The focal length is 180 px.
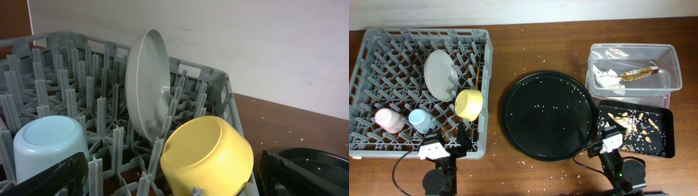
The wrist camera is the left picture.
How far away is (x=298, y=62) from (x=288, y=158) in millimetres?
342

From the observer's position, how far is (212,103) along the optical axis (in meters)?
0.492

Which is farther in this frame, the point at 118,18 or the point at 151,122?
the point at 118,18

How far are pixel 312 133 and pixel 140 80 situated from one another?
20.19 inches

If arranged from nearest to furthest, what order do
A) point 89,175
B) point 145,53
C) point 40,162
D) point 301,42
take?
1. point 40,162
2. point 89,175
3. point 145,53
4. point 301,42

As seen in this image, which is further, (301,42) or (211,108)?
(301,42)

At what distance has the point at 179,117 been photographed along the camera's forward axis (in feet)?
1.323

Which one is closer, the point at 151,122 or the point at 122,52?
the point at 151,122

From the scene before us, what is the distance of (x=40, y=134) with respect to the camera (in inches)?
6.51

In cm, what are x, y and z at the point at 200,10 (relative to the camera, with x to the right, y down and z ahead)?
(7.4, -26.2, 52.3)

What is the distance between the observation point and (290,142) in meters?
0.436

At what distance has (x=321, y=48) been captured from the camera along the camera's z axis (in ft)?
1.748

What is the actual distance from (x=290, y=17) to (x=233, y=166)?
0.522m

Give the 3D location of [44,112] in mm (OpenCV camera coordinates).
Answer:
(-168, 18, 225)

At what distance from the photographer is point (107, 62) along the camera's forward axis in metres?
0.488

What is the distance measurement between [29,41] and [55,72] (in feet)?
0.275

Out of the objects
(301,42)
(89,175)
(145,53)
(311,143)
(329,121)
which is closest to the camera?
(89,175)

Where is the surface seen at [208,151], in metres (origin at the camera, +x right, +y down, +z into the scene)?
(0.035, 0.056, 0.187)

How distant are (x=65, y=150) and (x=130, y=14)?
498 mm

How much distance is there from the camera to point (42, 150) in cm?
15.5

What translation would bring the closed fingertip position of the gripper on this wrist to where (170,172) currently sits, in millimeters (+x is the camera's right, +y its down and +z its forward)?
(-5, 50, 103)

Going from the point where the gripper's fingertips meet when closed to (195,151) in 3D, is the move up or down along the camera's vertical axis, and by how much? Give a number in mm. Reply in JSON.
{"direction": "down", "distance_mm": 25}

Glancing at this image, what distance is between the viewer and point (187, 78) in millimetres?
512

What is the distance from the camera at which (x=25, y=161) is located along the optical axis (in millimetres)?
151

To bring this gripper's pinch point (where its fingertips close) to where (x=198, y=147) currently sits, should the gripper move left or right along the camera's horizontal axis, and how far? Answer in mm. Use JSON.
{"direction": "right", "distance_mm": 28}

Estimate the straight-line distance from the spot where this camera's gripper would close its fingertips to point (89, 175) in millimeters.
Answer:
123
